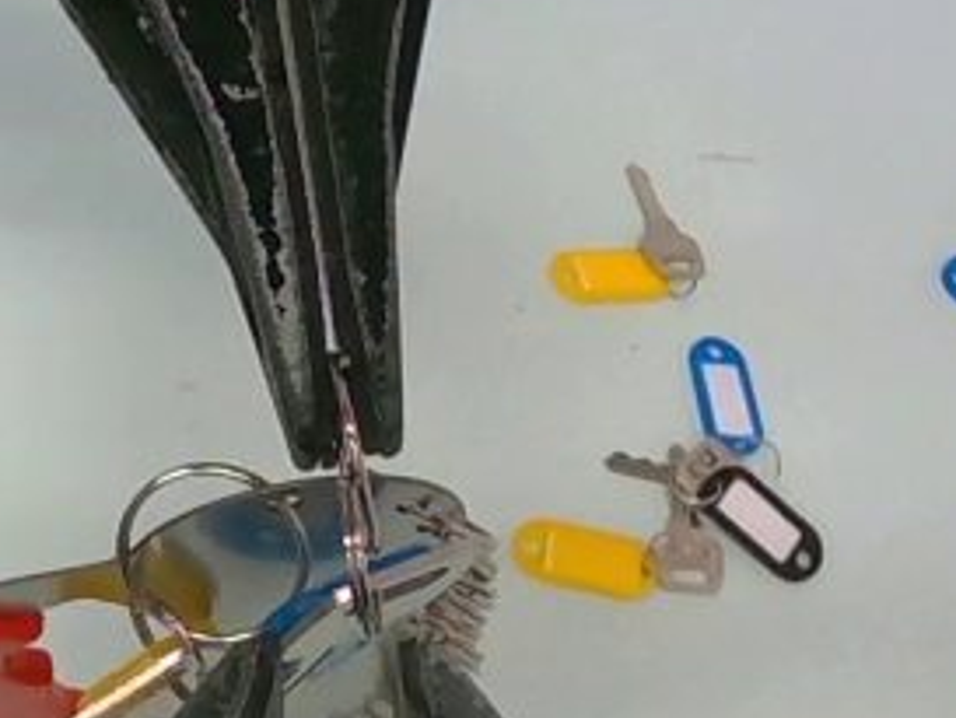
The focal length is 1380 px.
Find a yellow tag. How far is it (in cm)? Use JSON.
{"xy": [586, 274], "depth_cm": 49.1}
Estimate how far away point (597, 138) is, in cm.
52.4
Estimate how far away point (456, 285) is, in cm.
48.1
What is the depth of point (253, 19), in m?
0.13
